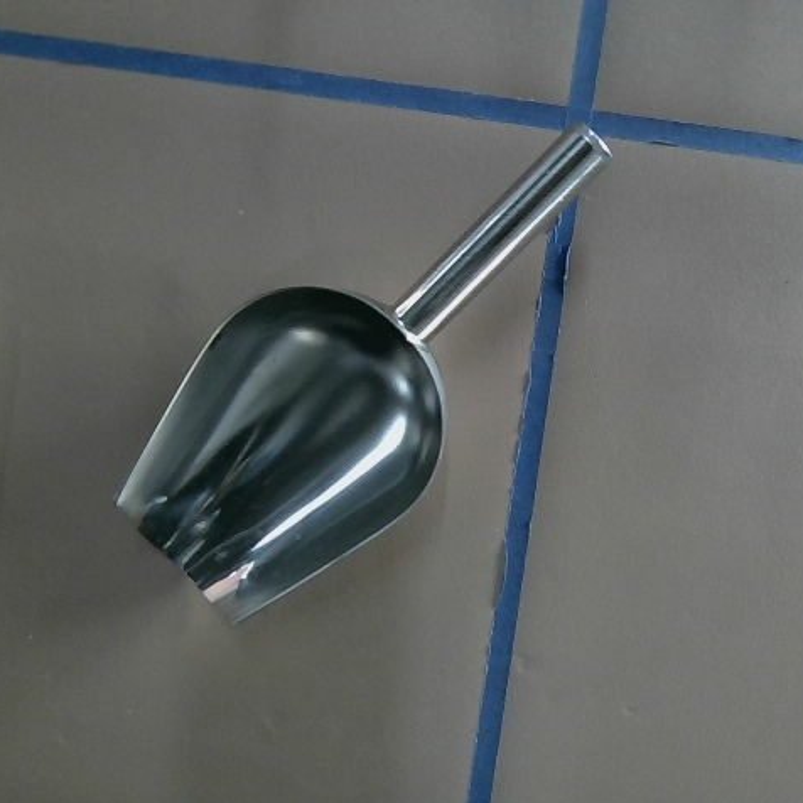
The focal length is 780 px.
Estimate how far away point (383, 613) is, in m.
0.33
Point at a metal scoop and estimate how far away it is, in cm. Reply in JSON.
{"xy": [294, 437], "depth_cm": 30.0}
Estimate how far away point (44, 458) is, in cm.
33.2
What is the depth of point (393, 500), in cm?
30.1
